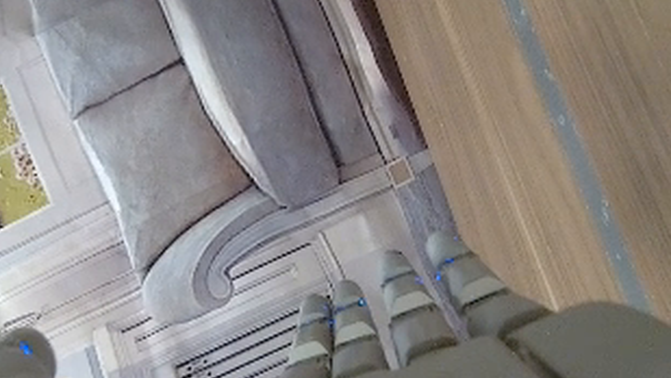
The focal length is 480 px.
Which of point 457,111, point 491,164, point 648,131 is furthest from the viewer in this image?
point 457,111

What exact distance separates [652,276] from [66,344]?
1.809ft

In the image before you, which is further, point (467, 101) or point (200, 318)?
point (200, 318)

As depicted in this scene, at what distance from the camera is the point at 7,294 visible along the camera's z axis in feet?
1.770

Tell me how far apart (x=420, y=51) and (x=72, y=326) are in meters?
0.473

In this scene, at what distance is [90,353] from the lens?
20.21 inches

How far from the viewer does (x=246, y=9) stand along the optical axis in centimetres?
59.4

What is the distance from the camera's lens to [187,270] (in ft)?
1.754

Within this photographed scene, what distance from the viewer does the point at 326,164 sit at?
1.872ft

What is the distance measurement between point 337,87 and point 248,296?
24.8 centimetres

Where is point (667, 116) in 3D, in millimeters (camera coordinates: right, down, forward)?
(129, -25, 213)

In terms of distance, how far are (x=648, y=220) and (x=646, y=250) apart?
1.7cm

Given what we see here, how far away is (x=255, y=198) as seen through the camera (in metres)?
0.554

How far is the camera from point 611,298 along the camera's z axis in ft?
0.966

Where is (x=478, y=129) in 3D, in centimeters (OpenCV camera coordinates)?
(11.1, -4.1, 40.9)

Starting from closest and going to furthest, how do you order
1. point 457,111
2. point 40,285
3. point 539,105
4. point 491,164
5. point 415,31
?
1. point 539,105
2. point 491,164
3. point 457,111
4. point 415,31
5. point 40,285

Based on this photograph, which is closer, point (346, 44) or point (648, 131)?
point (648, 131)

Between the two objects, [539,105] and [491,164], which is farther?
[491,164]

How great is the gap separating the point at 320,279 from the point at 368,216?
8.5 cm

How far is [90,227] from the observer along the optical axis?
0.556m

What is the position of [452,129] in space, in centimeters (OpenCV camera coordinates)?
(10.5, -4.8, 47.1)

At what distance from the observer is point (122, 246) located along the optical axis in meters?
0.549

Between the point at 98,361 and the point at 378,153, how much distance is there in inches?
15.43
